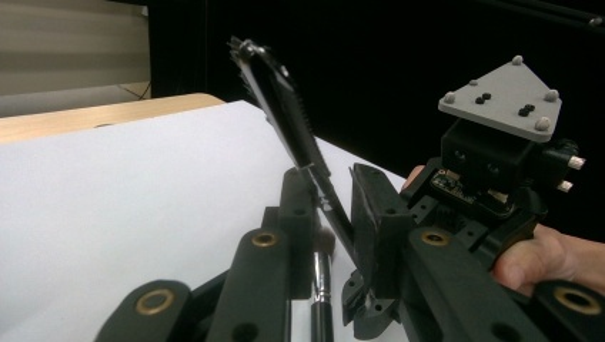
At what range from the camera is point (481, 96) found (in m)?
0.17

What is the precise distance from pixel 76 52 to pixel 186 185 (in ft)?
4.58

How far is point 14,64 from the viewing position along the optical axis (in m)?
1.16

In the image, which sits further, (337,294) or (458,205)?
(337,294)

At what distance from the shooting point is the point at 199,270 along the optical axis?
25.2 centimetres

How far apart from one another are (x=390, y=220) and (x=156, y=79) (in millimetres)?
1388

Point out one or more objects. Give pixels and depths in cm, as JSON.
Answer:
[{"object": "silver ferrule", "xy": [321, 280], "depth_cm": 25.7}]

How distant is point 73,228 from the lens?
0.829 feet

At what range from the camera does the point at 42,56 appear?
1.22 metres

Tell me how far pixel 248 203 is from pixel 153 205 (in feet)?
0.32

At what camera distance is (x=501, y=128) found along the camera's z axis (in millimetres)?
159

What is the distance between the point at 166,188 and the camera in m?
0.33

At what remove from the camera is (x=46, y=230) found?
0.803 feet

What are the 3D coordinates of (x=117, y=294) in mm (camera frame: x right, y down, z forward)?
(-131, 87, 216)

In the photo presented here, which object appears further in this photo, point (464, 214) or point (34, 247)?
point (34, 247)

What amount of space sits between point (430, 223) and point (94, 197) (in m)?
0.29

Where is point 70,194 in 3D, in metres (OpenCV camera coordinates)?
(-0.214, 0.022, 0.283)

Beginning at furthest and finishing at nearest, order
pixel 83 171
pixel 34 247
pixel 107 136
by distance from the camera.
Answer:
pixel 107 136 > pixel 83 171 > pixel 34 247
